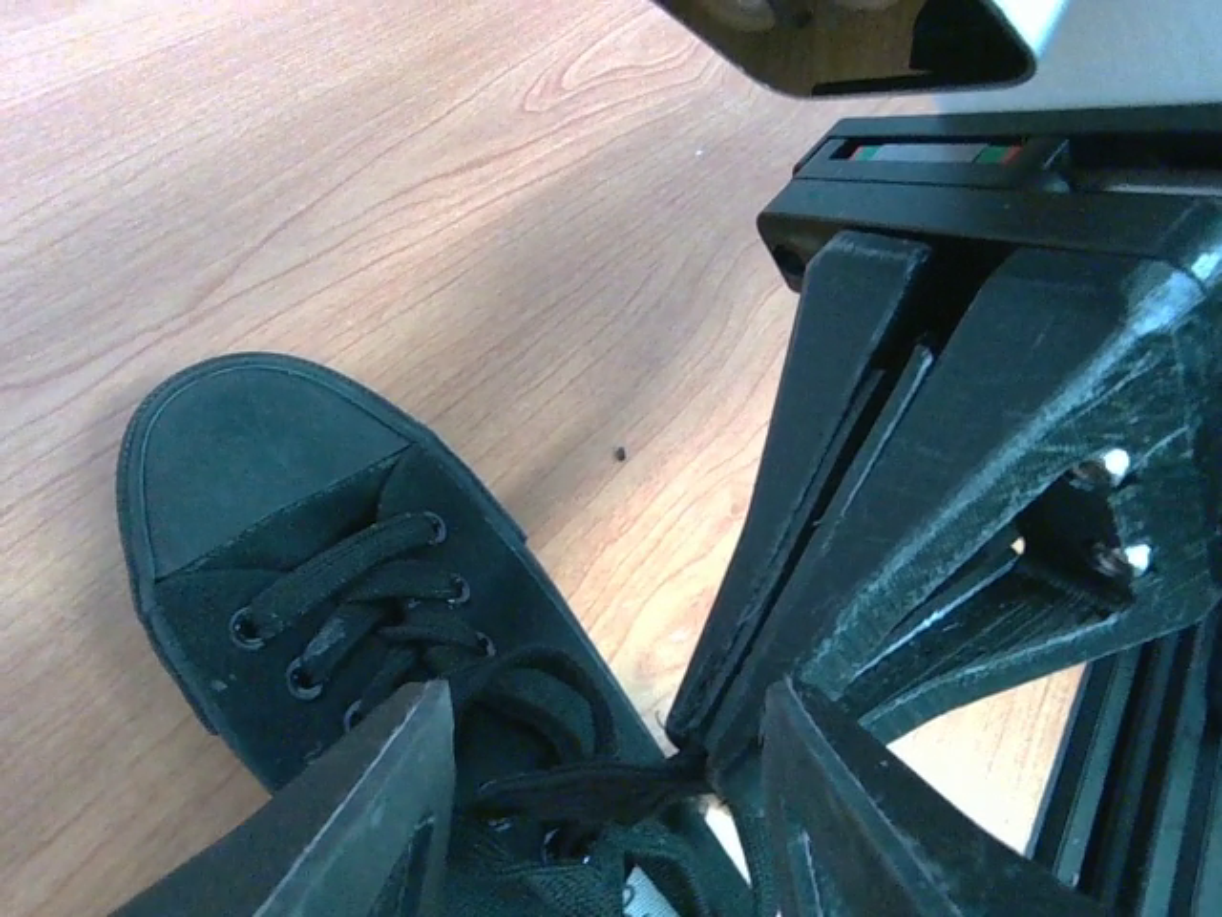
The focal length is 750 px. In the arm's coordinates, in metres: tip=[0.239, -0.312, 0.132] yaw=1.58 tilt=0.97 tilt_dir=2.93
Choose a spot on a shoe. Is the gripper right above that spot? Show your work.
Shoe: at (319, 558)
Where the gripper would land: (517, 780)
Gap right in the picture ≈ -0.046 m
Gap up in the picture ≈ 0.045 m
Picture right, in the arm's axes = (cos(yaw), sin(yaw)) = (cos(1.58), sin(1.58)) = (-0.009, 1.000)
Picture up, in the arm's axes = (-sin(yaw), cos(yaw)) = (-1.000, -0.009)
Move = gap right × picture right + gap up × picture up = -0.046 × (-0.009, 1.000) + 0.045 × (-1.000, -0.009) = (-0.045, -0.046) m
New position = tip + move = (0.239, -0.312) + (-0.045, -0.046) = (0.194, -0.358) m
Length of the move = √((-0.045)² + (-0.046)²) = 0.064 m
Lined up (within 0.02 m)? 0.064 ≥ 0.02, so no
